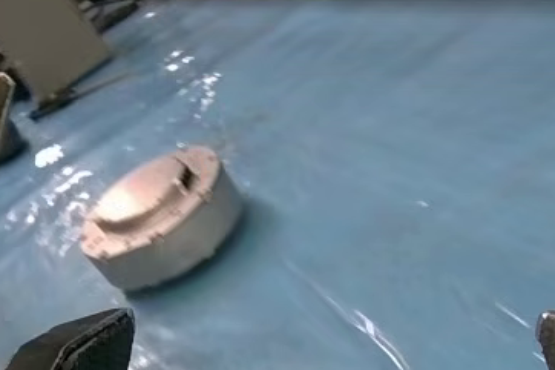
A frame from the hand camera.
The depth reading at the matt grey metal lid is 0.317 meters.
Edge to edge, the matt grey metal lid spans 0.087 meters.
